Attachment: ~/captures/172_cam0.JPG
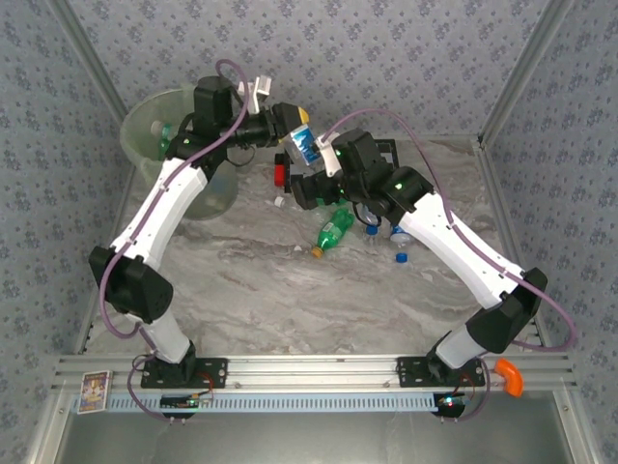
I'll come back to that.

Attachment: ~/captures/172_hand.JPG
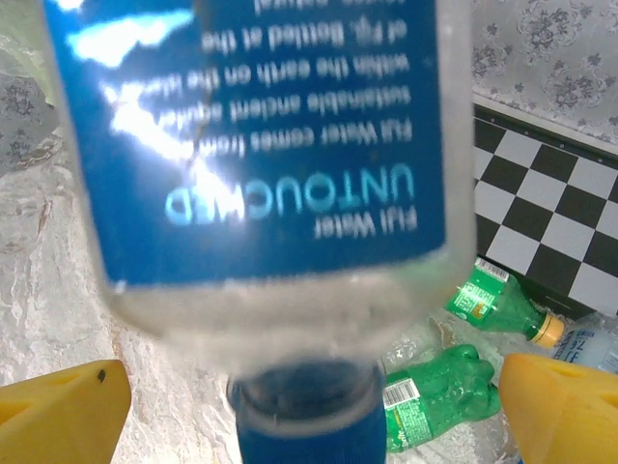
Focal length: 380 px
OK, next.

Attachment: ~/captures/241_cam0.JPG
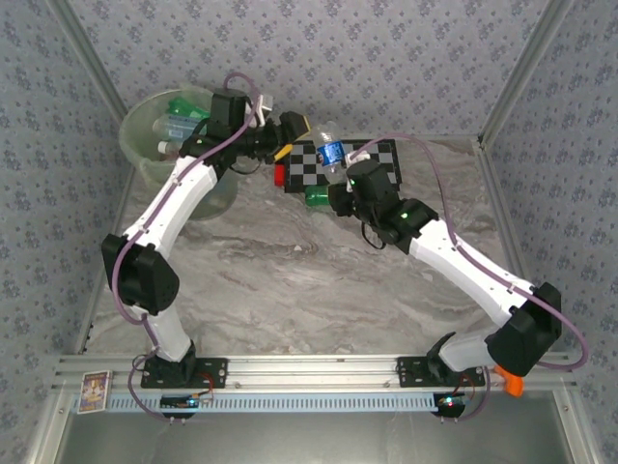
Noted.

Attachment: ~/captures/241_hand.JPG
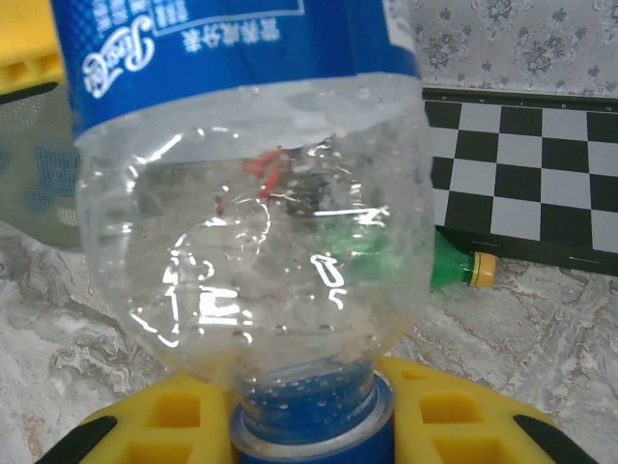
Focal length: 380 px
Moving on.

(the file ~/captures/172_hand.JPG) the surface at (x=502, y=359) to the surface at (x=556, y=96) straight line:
33.8cm
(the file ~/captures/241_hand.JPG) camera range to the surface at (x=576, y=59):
43.1cm
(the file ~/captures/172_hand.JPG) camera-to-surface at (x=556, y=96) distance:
47.3cm
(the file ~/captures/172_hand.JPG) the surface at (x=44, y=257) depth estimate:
47.7cm
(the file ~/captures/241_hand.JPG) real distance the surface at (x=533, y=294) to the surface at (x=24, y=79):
38.6cm
